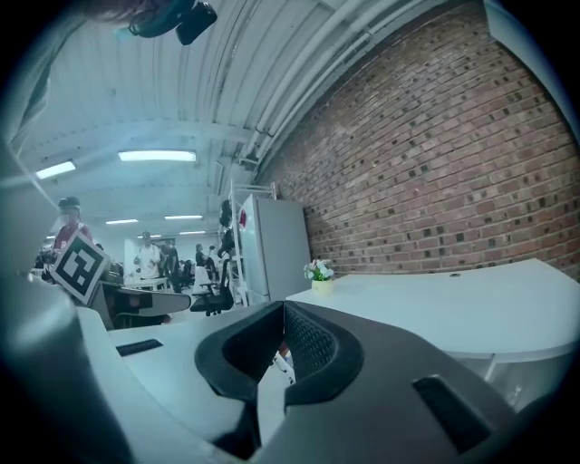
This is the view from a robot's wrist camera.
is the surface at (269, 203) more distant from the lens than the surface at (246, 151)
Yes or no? no
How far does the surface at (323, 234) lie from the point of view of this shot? 1.25 m
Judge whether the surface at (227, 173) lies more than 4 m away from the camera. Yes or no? no
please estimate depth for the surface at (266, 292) 1.04 m
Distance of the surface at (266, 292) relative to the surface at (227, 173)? 2.16 m
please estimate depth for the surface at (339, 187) 1.07 m
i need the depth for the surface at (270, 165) 2.07 m
